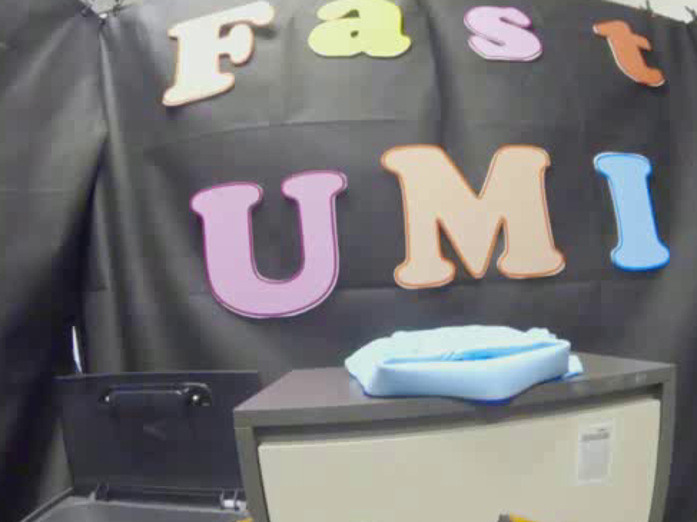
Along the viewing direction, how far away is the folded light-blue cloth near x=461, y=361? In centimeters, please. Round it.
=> 34cm.
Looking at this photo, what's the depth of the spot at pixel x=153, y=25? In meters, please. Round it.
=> 0.99m.
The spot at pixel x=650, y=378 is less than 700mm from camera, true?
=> Yes.
